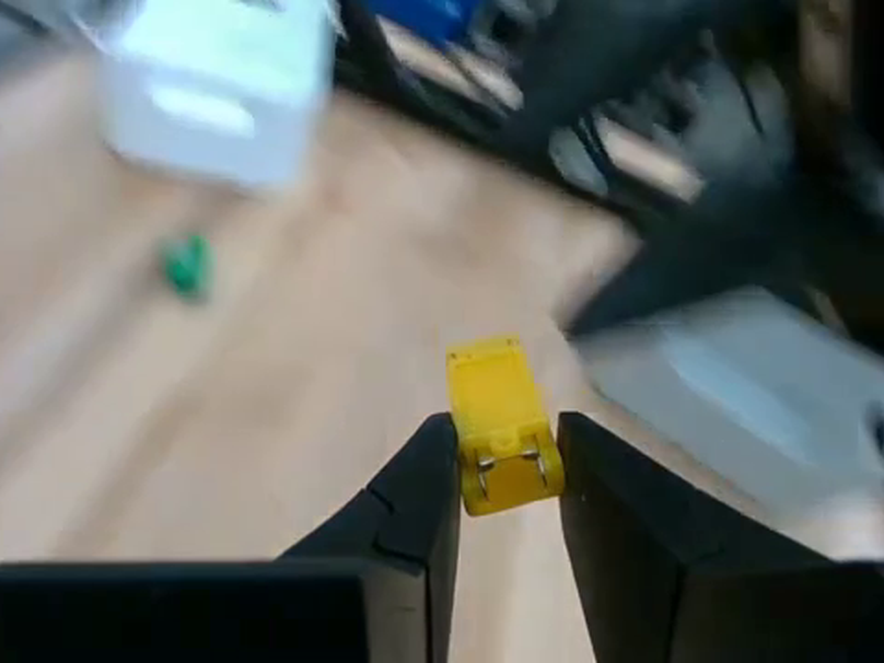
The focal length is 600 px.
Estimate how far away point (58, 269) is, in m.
0.328
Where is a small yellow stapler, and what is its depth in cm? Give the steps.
Pixel: (500, 428)
Endpoints: (457, 433), (545, 413)
Apparent span = √((545 − 457)² + (433 − 413)²) = 90 px
Physical span ≈ 1.5 cm
Distance = focal length × physical span / apparent span = 600 × 1.5 / 90 = 10.0 cm
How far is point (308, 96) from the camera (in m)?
0.372
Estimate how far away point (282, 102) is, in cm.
36.7
